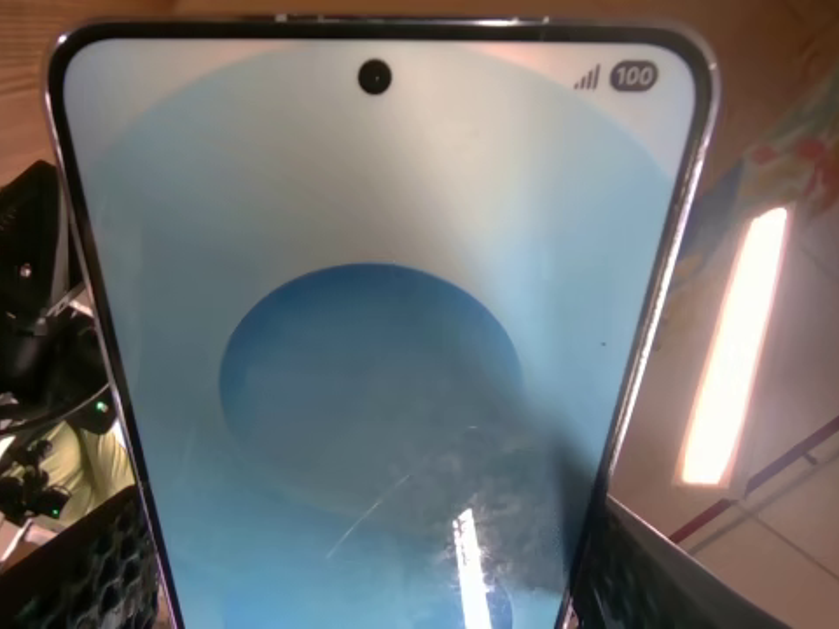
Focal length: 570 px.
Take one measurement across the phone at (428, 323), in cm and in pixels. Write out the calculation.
Actual size ≈ 7.1 cm
Edges: (98, 323), (654, 323)
Size in pixels = 654 - 98 = 556 px
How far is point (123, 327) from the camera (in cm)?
7.4
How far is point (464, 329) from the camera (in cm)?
7.2
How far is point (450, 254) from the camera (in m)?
0.068
